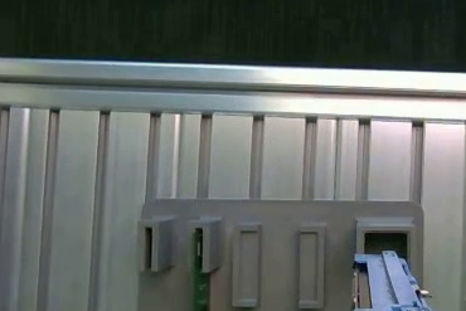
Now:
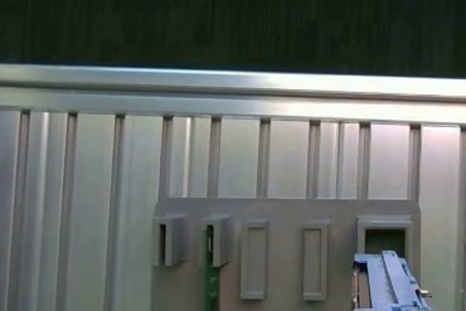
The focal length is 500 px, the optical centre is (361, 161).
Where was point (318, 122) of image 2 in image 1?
[314, 119]
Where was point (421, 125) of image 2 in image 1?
[424, 122]
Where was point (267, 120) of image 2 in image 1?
[261, 116]
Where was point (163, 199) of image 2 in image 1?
[150, 200]
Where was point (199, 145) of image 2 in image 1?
[189, 143]
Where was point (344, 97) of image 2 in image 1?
[342, 92]
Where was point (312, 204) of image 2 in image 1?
[309, 206]
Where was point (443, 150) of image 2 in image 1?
[448, 148]
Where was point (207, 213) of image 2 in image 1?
[196, 215]
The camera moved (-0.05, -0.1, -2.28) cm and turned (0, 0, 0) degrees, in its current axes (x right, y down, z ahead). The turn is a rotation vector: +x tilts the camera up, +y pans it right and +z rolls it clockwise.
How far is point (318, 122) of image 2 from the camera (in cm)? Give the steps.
Same point in image 1: (314, 119)
Lens distortion: small
Without the rotation = (314, 119) rotated by (0, 0, 0) degrees = (314, 119)
Shift in x = 314 - 318 = -4 px, too small to triangulate
Depth by eye ≈ 39.6 cm
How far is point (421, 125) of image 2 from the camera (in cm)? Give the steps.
Same point in image 1: (424, 122)
Lens distortion: small
Without the rotation = (424, 122) rotated by (0, 0, 0) degrees = (424, 122)
Shift in x = 424 - 421 = 3 px, too small to triangulate
Depth by eye ≈ 39.5 cm
